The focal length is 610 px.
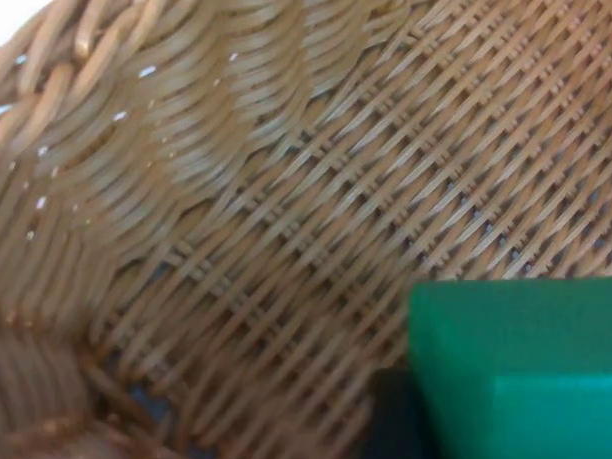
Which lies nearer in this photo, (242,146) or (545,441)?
(545,441)

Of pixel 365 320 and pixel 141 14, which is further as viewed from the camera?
pixel 365 320

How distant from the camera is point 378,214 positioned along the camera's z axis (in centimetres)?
16.5

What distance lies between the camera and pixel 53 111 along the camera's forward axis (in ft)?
0.31

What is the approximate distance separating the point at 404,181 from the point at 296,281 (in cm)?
4.3

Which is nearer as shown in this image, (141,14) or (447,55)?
(141,14)

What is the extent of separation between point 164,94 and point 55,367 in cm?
5.6

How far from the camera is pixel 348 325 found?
154 millimetres

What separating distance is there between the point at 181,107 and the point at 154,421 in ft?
0.22

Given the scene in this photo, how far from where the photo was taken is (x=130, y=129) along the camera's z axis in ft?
0.37

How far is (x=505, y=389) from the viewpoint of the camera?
0.236 ft

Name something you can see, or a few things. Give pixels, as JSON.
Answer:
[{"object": "green cube", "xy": [517, 378]}]

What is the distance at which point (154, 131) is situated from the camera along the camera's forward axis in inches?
4.71

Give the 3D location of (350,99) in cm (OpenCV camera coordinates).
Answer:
(1.2, -3.6, 17.1)

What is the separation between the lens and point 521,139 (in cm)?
18.7

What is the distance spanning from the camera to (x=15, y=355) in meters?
0.10

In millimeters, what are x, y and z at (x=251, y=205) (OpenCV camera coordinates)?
(-14, -6, 154)
